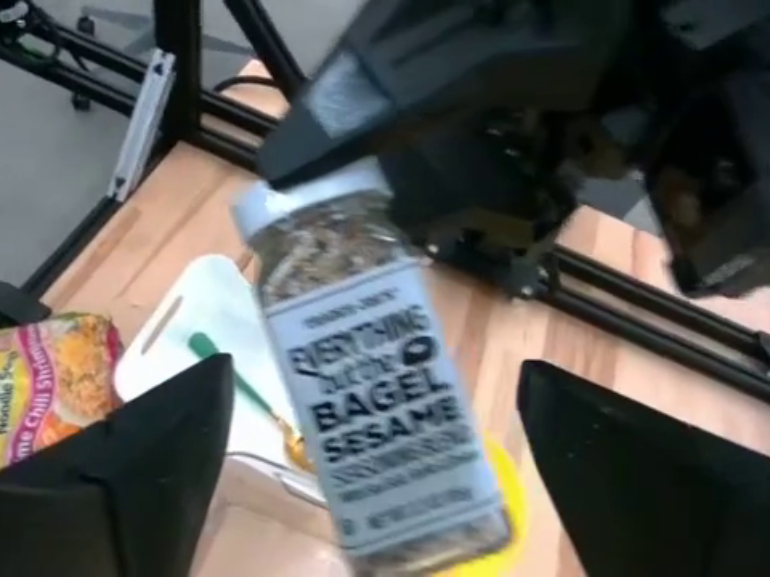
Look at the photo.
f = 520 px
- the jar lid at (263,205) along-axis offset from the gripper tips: 3.2 cm
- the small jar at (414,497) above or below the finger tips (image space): below
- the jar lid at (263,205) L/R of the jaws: left
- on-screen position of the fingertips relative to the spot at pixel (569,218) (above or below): below
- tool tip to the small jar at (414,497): 3.5 cm
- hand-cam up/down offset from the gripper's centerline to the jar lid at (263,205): 3.0 cm up
